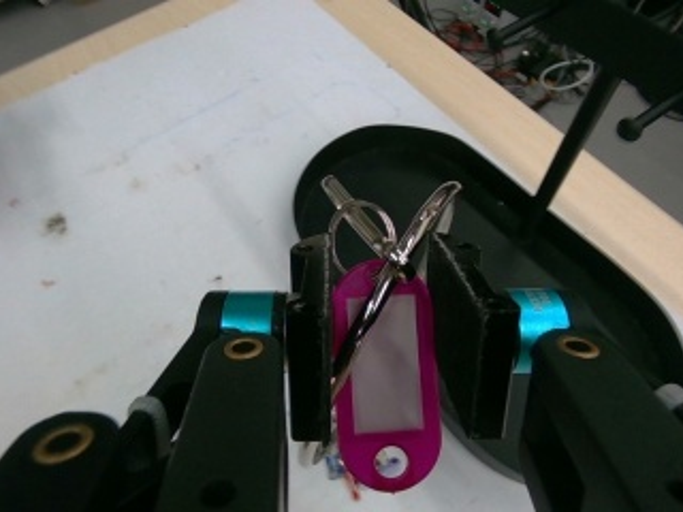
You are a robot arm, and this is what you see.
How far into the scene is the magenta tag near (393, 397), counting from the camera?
9.9 centimeters
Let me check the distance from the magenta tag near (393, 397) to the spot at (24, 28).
194.3 centimeters
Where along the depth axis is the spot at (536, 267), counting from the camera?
34.0 centimeters
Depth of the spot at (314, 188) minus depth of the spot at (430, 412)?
28.5 centimeters
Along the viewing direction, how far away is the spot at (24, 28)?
151.6 centimeters
